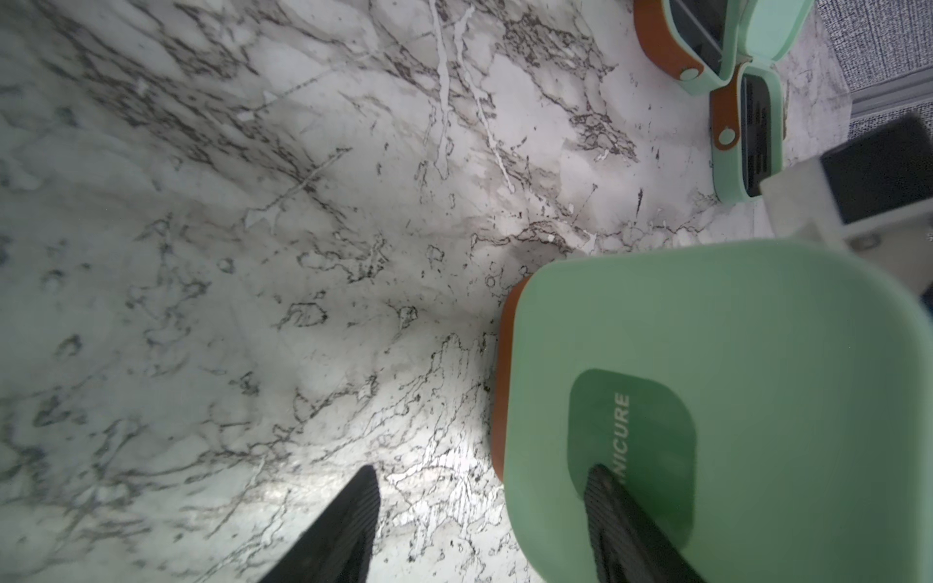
[INFO] fingertip-to-case at (717, 43) distance: 32.4 cm
